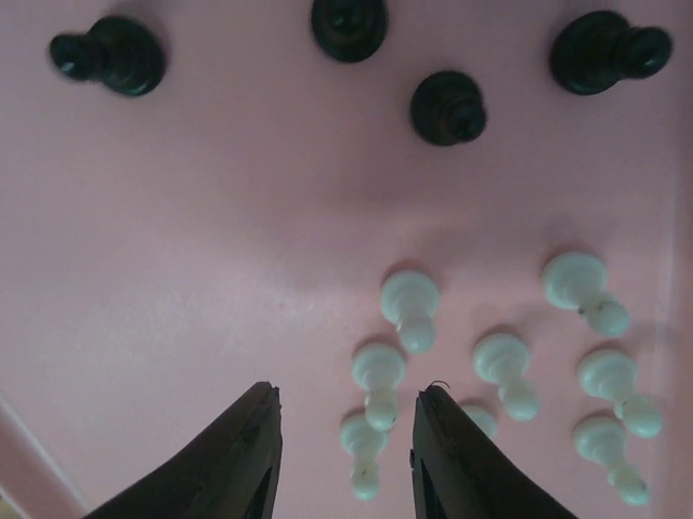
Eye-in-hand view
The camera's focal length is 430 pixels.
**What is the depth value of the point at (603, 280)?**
106 millimeters

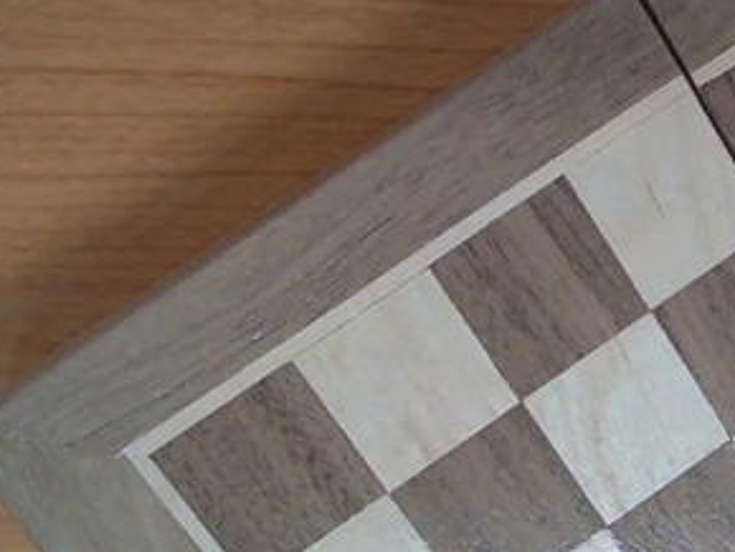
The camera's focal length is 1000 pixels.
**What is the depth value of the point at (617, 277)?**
179 millimeters

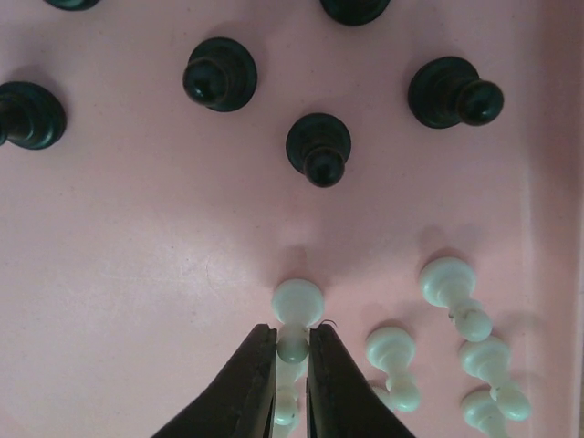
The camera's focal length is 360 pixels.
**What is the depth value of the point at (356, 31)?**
79 millimeters

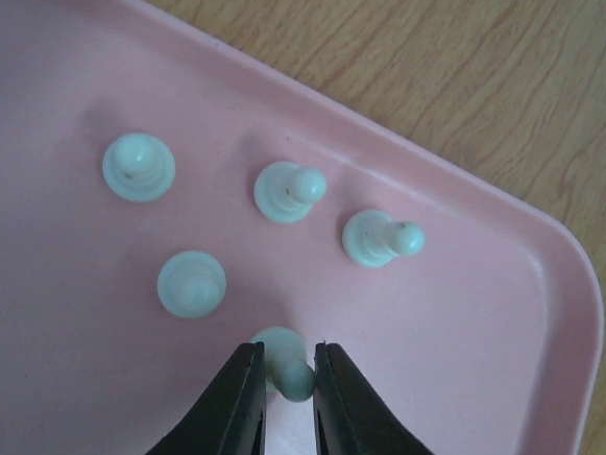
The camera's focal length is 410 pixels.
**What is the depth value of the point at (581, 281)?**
130 millimeters

